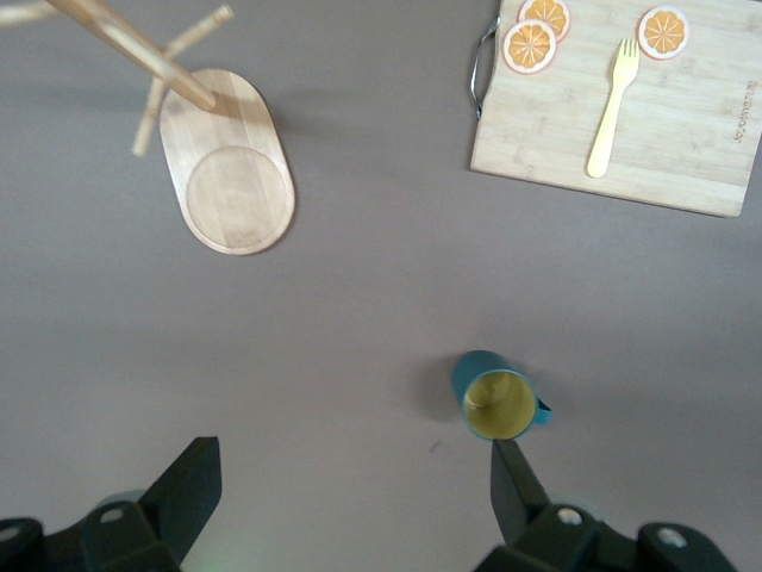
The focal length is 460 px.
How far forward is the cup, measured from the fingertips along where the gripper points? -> 39.3cm
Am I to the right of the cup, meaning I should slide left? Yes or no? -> No
